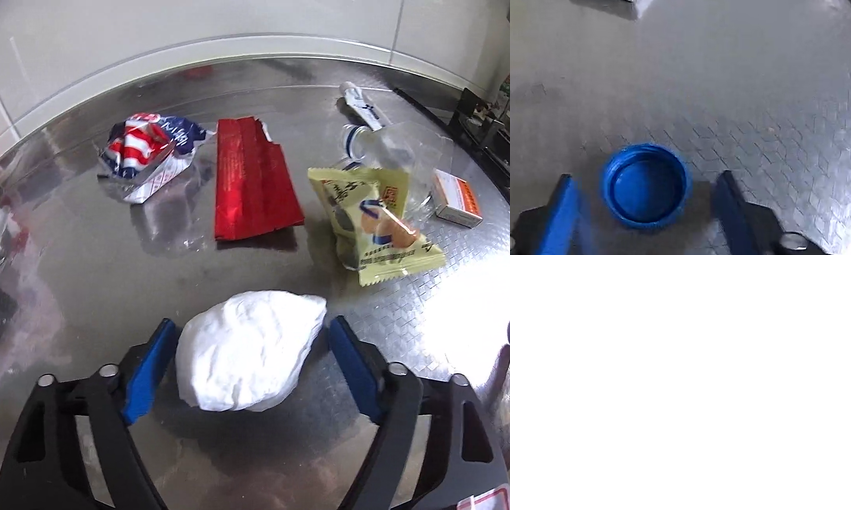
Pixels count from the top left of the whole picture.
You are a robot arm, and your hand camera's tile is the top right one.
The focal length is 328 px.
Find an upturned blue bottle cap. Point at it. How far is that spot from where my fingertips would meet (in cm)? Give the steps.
Where the fingertips would meet: at (652, 187), depth ≈ 12.9 cm
Upturned blue bottle cap: at (645, 186), depth ≈ 12.4 cm
Ahead = object depth − fingertip depth = 12.4 − 12.9 = -0.5 cm
Right of the fingertips ≈ -0.3 cm
Down from the fingertips ≈ -0.2 cm
Distance = √(ahead² + right² + down²) = √((-0.5)² + (-0.3)² + (-0.2)²) = 0.6 cm
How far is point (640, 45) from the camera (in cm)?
16.9
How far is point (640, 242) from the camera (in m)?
0.12
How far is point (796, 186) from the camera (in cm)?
12.5
